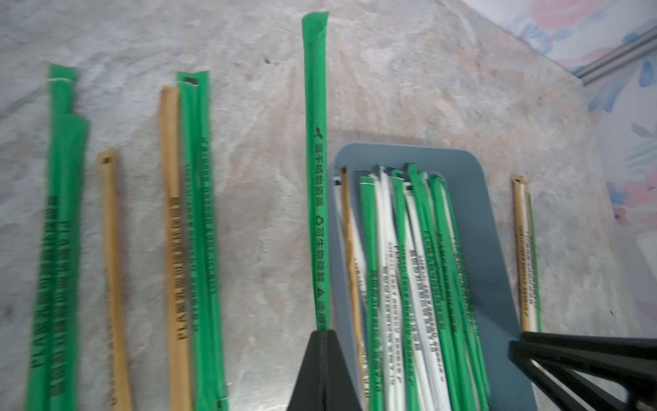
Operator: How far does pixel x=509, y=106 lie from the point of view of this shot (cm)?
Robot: approx. 36.5 cm
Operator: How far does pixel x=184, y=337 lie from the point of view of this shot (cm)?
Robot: approx. 14.7 cm
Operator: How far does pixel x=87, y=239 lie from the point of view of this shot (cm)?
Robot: approx. 14.2 cm
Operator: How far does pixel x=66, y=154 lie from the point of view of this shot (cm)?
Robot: approx. 14.1 cm
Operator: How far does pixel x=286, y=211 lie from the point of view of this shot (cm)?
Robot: approx. 19.4 cm
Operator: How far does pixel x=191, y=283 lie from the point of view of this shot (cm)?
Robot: approx. 15.4 cm
